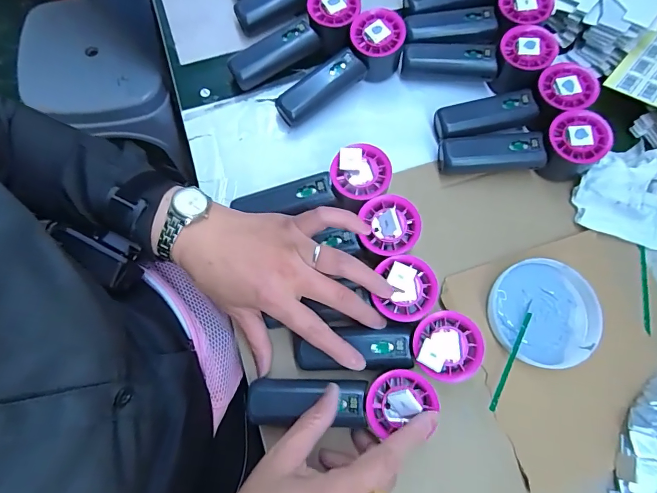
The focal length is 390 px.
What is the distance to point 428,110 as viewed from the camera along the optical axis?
442 millimetres

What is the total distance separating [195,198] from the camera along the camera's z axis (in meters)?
0.32

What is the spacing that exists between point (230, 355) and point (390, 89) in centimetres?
34.6

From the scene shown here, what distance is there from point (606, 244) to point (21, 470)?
489mm

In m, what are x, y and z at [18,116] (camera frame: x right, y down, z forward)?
(-0.255, -0.107, 0.324)

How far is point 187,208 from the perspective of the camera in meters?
0.31

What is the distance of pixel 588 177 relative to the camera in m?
0.41

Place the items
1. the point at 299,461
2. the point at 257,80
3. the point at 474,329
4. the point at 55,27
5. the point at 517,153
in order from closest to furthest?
the point at 299,461, the point at 474,329, the point at 517,153, the point at 257,80, the point at 55,27

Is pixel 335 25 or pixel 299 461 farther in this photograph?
pixel 335 25

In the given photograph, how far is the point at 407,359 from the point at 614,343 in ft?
0.70

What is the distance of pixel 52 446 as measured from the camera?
18.4cm

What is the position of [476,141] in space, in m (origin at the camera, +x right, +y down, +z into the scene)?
(0.153, -0.109, 0.405)

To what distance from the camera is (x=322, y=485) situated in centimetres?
26.2

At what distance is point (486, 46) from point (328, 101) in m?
0.18

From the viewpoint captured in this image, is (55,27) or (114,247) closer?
(114,247)

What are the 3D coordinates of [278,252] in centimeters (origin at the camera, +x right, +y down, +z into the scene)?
(-3.9, 0.4, 31.1)

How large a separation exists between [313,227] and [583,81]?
32.2cm

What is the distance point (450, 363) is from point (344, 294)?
0.10 metres

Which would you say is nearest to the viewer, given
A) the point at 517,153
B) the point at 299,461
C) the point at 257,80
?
the point at 299,461

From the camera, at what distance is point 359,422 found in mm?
323

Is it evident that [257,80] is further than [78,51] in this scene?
No

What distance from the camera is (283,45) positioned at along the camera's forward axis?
426 mm

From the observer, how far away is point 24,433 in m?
0.18
